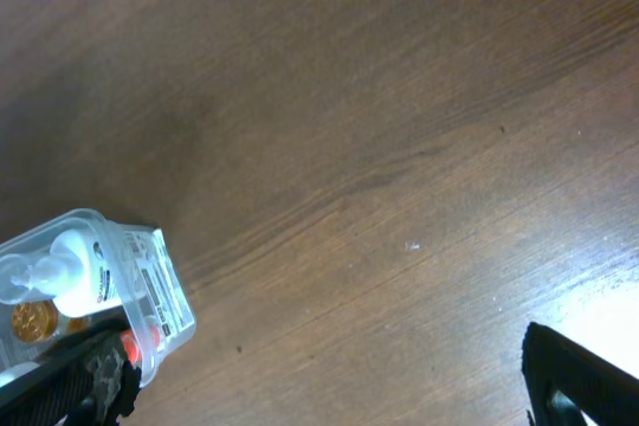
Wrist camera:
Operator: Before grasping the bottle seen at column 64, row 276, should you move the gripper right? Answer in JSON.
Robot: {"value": false}
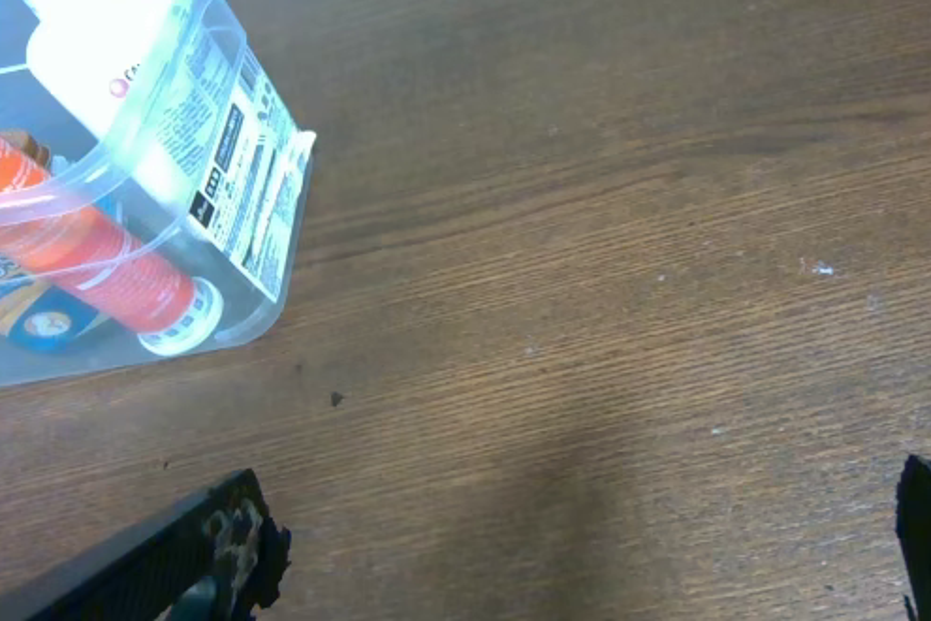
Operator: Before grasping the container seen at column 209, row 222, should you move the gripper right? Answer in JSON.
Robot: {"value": false}
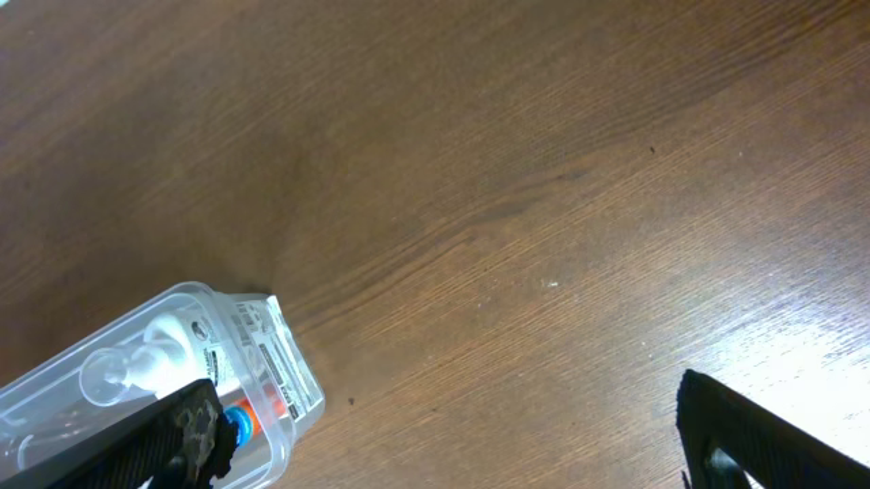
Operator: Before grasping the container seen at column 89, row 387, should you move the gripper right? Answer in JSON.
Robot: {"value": false}
